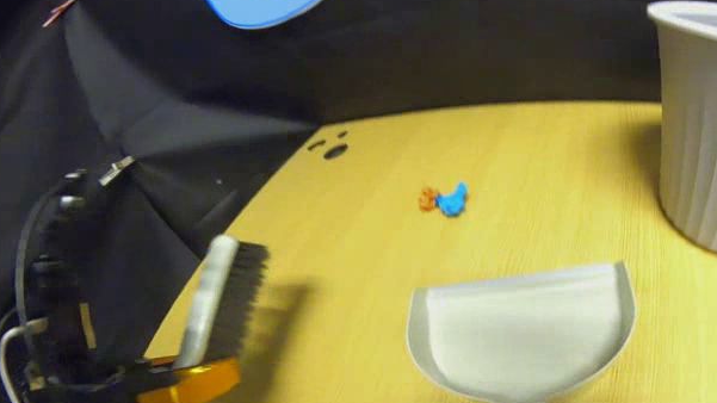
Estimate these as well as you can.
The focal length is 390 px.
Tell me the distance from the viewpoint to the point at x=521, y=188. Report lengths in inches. The depth is 17.4 inches.
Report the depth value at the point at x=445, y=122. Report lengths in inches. Somewhere near 26.4 inches.
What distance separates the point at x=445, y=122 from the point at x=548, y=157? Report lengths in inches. The distance is about 9.5 inches.
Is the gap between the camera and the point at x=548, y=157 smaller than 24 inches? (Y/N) Y
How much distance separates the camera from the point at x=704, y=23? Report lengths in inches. About 8.9 inches from the camera.
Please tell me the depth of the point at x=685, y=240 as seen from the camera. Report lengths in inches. Roughly 10.5 inches from the viewpoint.
